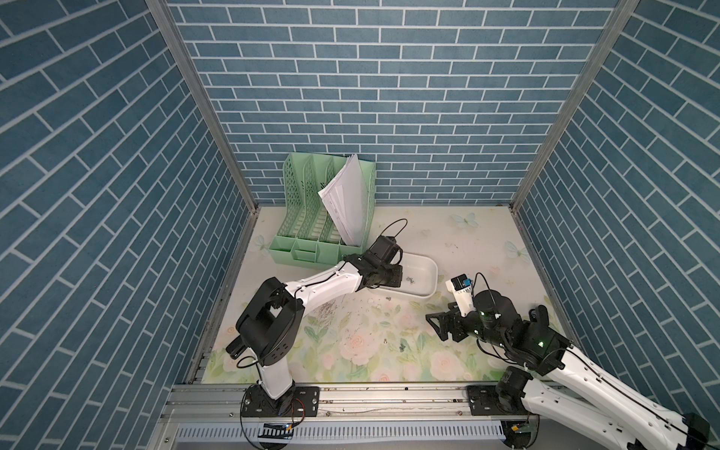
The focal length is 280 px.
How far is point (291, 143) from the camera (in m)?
1.031
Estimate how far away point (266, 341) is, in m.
0.465
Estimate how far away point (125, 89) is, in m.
0.617
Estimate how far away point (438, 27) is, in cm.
75.0
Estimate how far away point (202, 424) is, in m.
0.715
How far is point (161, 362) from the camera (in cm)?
73.1
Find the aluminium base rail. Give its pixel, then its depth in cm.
(352, 417), 73.3 cm
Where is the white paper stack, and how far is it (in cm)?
(347, 197), 93.1 cm
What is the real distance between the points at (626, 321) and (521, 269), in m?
0.342
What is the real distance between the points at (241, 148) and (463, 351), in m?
1.048
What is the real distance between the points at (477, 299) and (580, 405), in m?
0.300
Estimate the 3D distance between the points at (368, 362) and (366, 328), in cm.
9.9
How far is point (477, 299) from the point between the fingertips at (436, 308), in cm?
18.8
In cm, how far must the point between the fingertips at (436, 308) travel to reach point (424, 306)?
19.8
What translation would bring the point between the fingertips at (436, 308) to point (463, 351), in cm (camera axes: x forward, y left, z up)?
9.9, -10.5, -15.8
